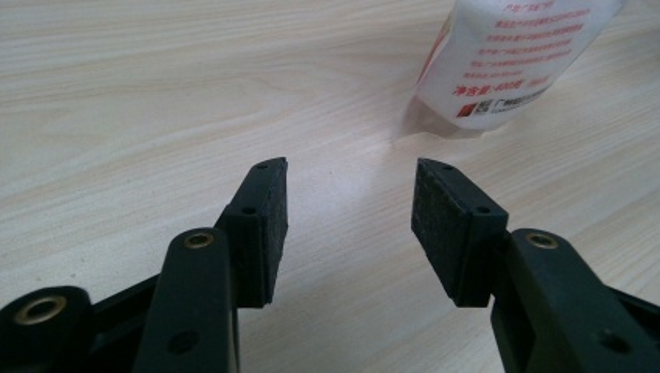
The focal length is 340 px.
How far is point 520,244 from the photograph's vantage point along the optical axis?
71 mm

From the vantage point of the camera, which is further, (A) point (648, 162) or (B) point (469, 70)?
(A) point (648, 162)

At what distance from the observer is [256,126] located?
16.7 centimetres

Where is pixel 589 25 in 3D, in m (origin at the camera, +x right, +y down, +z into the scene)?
(0.110, -0.068, 0.142)

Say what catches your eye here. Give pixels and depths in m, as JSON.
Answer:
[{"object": "pouch", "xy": [516, 53], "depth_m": 0.135}]

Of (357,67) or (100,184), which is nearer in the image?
(100,184)

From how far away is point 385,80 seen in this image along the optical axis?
200 mm

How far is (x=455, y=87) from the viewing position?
0.479ft

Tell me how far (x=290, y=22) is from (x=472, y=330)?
7.82 inches

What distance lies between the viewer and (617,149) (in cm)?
20.0

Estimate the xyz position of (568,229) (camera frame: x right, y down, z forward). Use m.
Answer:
(0.116, 0.021, 0.163)

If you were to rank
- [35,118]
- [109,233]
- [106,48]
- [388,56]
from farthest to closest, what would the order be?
[388,56] > [106,48] > [35,118] > [109,233]

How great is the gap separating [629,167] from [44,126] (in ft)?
0.993

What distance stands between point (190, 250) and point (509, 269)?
0.222 feet

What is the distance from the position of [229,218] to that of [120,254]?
7.5cm

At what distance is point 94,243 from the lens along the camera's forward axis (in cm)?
12.6

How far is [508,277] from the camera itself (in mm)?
73

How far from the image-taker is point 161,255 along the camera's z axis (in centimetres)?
12.7
